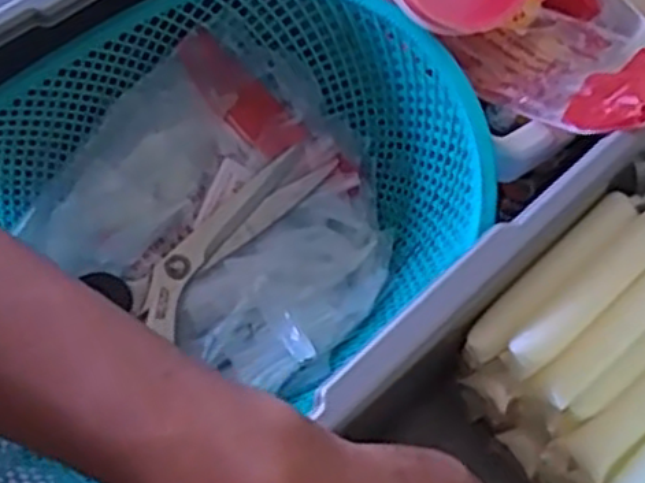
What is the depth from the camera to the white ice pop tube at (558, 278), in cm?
38.7
